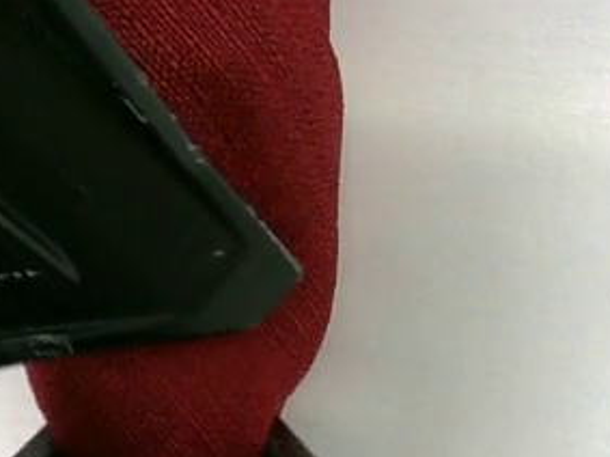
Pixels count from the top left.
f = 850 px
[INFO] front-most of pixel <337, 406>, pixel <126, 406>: Pixel <126, 406>.
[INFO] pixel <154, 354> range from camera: 11.5 cm.
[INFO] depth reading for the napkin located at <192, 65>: 11.3 cm.
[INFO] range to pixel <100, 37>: 9.0 cm.
